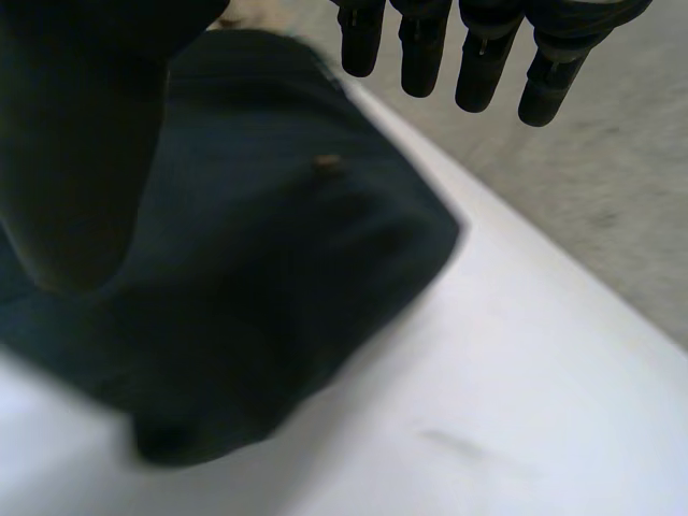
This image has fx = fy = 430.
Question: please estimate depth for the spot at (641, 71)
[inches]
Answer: 21.6 in

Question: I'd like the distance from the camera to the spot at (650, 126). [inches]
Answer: 21.7 in

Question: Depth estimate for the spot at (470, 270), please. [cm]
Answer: 39.7 cm

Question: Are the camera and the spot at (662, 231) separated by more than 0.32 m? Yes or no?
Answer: Yes

